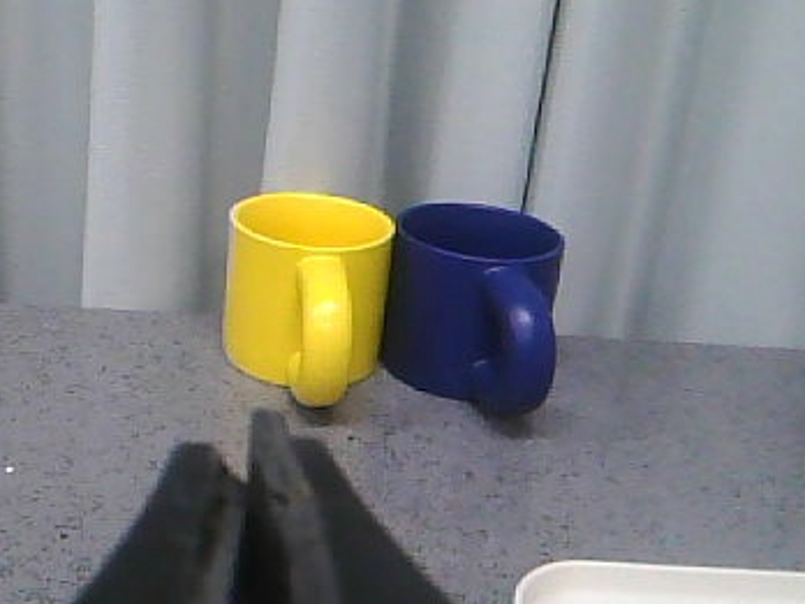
Q1. Turn this photo 90° to the right: does the dark blue mug seen at (475, 267) end up below or above the yellow mug seen at (311, 251)?
A1. below

Q2. If the yellow mug seen at (311, 251) were pushed straight away from the dark blue mug seen at (475, 267), which way would it move from the camera's view, left or right?
A2. left

